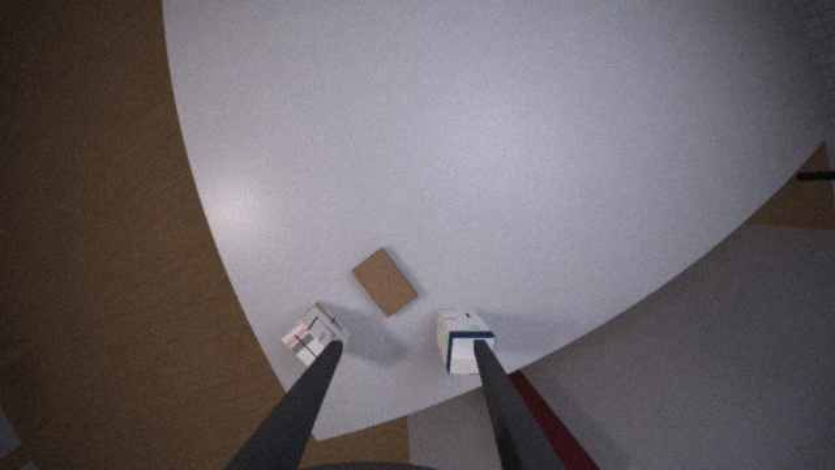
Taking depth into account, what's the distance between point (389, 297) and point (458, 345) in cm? 9 centimeters.
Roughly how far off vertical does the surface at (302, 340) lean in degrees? 90 deg.
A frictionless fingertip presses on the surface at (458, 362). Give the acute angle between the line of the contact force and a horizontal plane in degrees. 90 deg.
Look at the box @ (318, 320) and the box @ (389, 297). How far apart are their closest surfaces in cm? 4 centimeters.
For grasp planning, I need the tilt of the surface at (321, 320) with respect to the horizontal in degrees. 90 deg.
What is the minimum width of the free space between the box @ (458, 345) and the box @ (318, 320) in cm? 9 centimeters.
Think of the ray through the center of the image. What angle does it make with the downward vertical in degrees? 6 deg.
